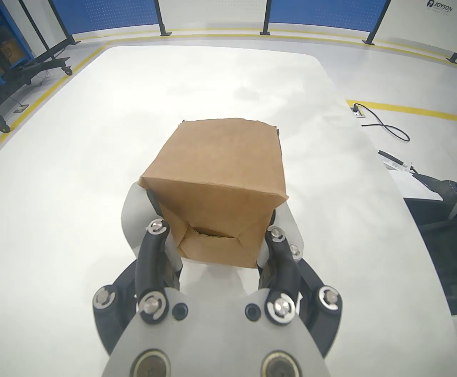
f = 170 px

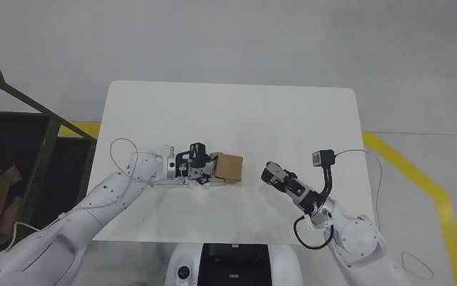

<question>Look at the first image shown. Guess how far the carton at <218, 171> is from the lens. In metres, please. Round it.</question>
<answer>About 0.09 m</answer>
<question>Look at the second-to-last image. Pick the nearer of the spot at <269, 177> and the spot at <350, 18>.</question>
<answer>The spot at <269, 177></answer>
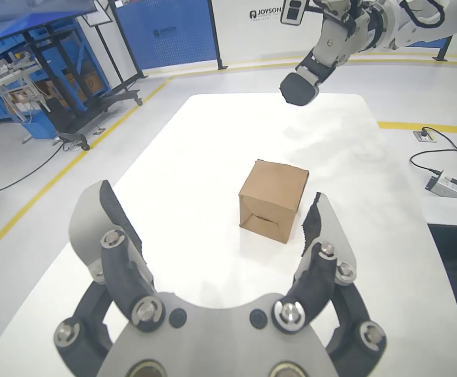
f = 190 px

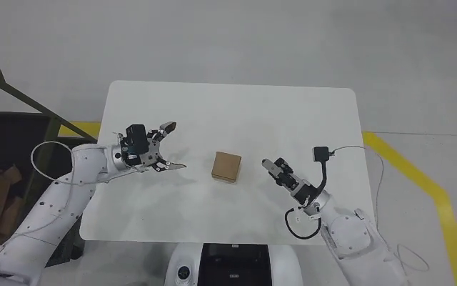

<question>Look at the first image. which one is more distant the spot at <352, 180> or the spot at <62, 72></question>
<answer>The spot at <62, 72></answer>
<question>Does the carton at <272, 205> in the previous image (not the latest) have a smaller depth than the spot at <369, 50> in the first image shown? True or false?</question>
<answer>True</answer>
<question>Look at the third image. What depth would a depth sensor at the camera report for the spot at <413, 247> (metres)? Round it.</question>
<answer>About 0.27 m</answer>
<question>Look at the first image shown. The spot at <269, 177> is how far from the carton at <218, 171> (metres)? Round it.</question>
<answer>About 0.03 m</answer>
